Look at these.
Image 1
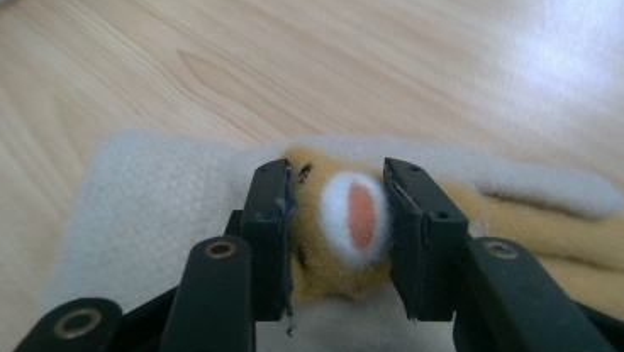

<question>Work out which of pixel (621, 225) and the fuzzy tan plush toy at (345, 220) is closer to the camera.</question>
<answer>The fuzzy tan plush toy at (345, 220).</answer>
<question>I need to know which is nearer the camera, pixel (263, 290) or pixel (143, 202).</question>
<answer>Pixel (263, 290).</answer>
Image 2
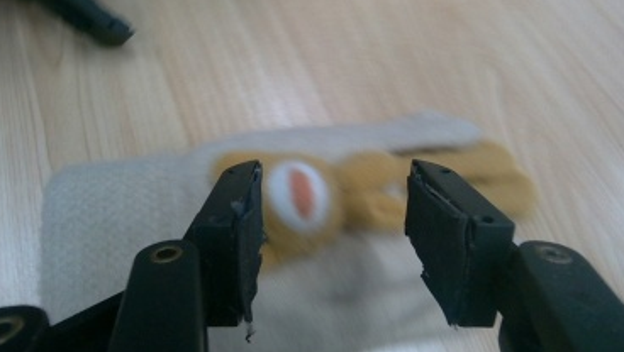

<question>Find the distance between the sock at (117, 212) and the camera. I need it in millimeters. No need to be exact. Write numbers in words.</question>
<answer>One hundred fifty-one millimetres.</answer>
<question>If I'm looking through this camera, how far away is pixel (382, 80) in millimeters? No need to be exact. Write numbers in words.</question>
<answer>Two hundred ten millimetres.</answer>
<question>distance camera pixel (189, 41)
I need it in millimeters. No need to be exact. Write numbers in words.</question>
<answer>Two hundred twelve millimetres.</answer>
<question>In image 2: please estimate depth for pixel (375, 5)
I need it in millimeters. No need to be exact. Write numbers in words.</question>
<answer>Two hundred thirty-one millimetres.</answer>
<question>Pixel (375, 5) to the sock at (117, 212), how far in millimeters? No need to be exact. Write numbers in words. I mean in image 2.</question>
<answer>One hundred ninety millimetres.</answer>
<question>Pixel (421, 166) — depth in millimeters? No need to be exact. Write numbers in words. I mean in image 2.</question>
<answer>One hundred one millimetres.</answer>
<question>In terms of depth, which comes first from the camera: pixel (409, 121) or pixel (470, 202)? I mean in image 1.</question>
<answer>Pixel (470, 202).</answer>
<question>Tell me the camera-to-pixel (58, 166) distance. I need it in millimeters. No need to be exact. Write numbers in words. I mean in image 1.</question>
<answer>One hundred forty-seven millimetres.</answer>
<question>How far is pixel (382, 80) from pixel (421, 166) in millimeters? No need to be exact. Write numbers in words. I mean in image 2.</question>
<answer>One hundred twenty-two millimetres.</answer>
